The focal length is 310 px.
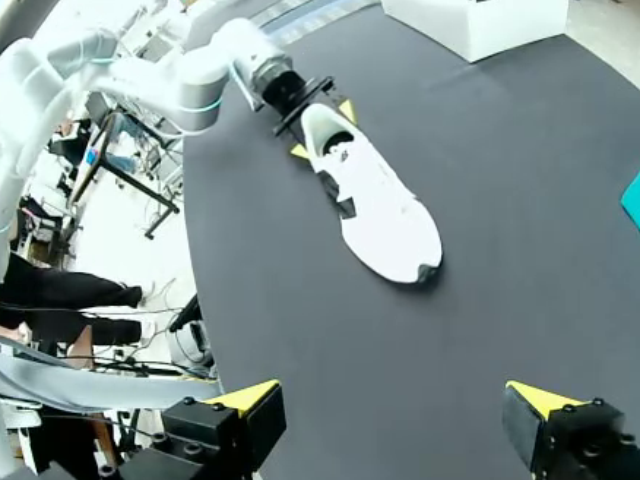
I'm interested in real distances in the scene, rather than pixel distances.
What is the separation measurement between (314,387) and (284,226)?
0.26 meters

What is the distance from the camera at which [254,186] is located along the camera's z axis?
0.58 meters

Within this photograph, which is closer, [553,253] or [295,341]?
[553,253]

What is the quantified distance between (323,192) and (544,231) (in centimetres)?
34.1

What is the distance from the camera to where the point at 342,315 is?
40.8cm

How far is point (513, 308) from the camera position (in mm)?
311

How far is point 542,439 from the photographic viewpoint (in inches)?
2.18

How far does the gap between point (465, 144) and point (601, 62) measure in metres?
0.44

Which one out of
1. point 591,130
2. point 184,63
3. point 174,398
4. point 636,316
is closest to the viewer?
point 636,316

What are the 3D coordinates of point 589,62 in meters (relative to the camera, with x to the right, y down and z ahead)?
(0.529, -0.419, 0.383)

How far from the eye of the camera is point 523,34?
0.44m

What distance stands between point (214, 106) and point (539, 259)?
2.026 ft

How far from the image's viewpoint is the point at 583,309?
0.27m

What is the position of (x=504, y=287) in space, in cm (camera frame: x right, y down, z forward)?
(22.6, 5.6, 32.5)

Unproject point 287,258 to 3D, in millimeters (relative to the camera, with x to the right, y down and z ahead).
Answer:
(-52, 28, 484)

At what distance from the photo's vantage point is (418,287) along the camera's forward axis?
376 mm

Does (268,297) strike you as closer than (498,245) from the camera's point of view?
No

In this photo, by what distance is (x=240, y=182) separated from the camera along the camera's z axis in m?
0.61

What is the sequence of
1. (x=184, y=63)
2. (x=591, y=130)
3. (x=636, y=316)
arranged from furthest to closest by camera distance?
(x=184, y=63) > (x=591, y=130) > (x=636, y=316)

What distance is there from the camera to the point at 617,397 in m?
0.20

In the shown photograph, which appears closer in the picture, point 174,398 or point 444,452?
point 444,452

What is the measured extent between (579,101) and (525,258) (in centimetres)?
34.7

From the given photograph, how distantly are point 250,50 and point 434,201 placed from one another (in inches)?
17.23
